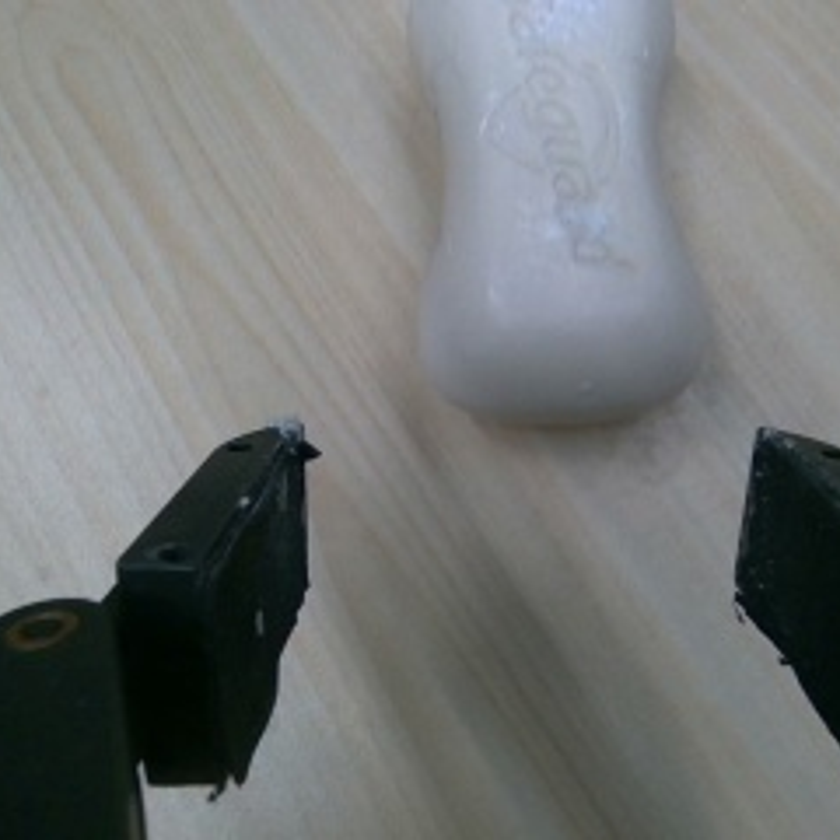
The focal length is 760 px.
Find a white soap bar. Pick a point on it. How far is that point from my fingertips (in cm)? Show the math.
Where the fingertips would meet: at (510, 463), depth ≈ 11.2 cm
White soap bar: at (561, 306), depth ≈ 12.3 cm
Forward = object depth − fingertip depth = 12.3 − 11.2 = 1.1 cm
Right of the fingertips ≈ 0.9 cm
Down from the fingertips ≈ -2.5 cm
Distance = √(forward² + right² + down²) = √(1.1² + 0.9² + (-2.5)²) = 2.9 cm
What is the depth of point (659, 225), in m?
0.13
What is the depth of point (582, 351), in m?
0.12
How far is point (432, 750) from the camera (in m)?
0.14
